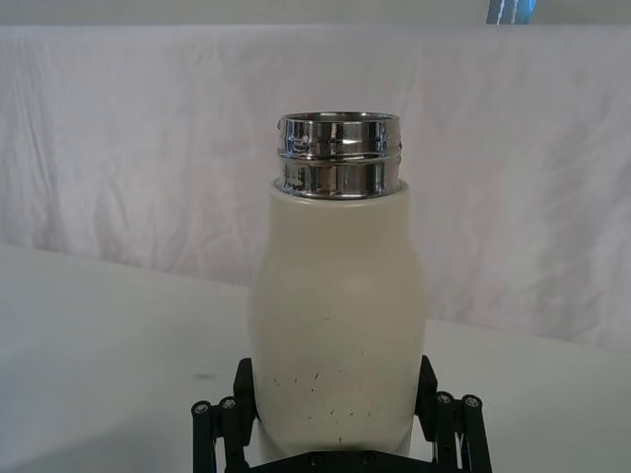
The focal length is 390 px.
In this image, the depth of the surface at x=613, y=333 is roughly 45.4 centimetres.
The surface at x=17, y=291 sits 46.9 centimetres from the camera.
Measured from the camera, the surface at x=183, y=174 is 54.2 centimetres away.
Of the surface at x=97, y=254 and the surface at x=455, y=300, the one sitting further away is the surface at x=97, y=254.
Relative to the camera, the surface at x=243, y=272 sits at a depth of 56.9 centimetres.
